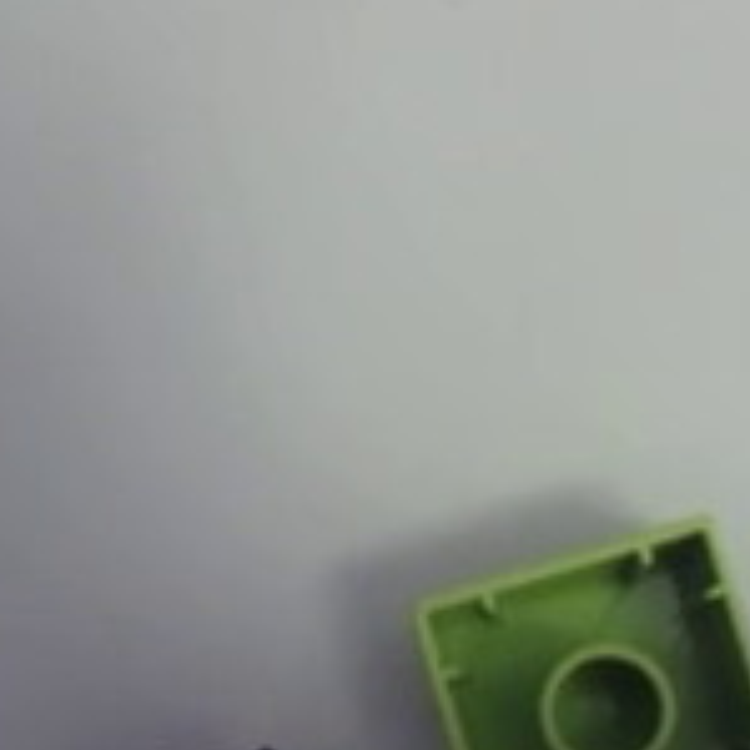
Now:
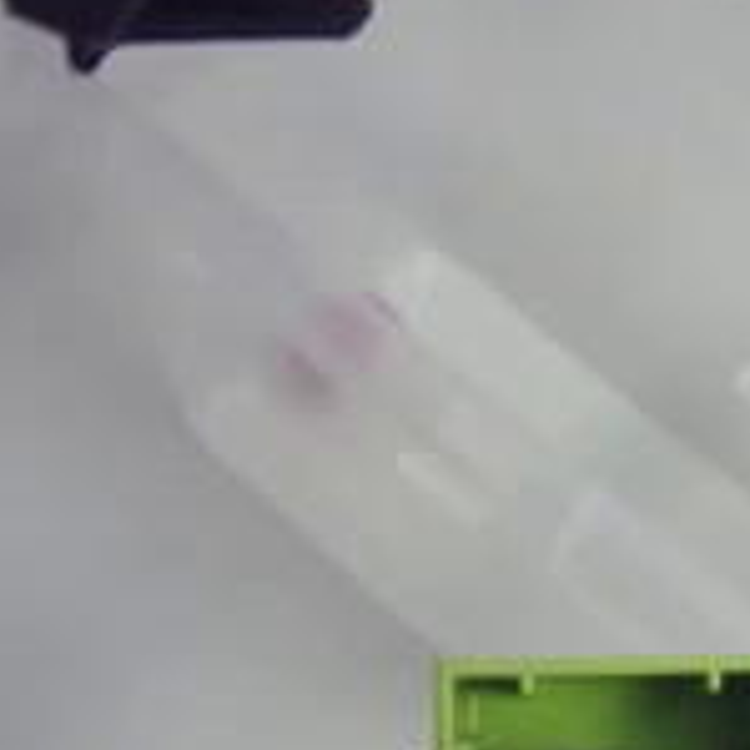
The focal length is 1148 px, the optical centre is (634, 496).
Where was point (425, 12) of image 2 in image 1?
out of view
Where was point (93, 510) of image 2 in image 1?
out of view
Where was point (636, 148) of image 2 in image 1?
out of view
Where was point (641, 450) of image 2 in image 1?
out of view
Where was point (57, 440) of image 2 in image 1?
out of view
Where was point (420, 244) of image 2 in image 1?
out of view
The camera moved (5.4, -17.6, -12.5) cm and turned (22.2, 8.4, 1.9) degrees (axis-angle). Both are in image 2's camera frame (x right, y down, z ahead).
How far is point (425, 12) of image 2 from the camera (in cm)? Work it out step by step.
In image 1: out of view, so can't triangulate
Depth by eye ≈ 37.1 cm
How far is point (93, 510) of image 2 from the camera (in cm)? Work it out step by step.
In image 1: out of view, so can't triangulate
Depth by eye ≈ 37.0 cm
